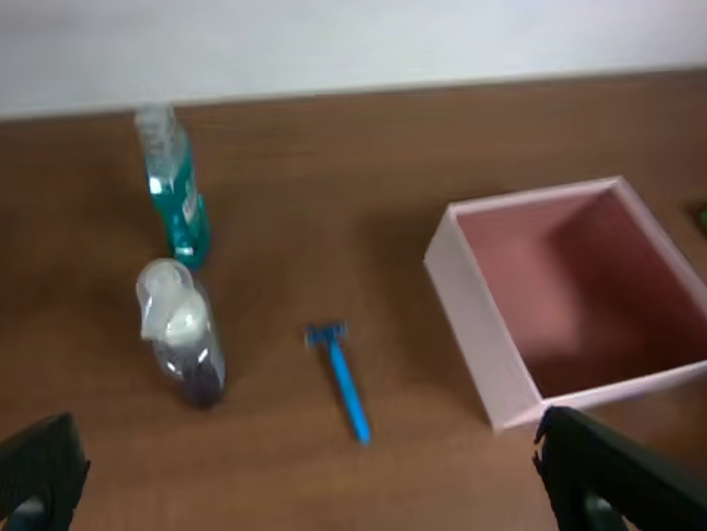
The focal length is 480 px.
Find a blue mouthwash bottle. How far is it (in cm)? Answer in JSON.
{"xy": [176, 198], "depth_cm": 41.2}
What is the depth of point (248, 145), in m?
0.601
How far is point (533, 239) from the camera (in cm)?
54.4
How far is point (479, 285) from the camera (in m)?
0.415
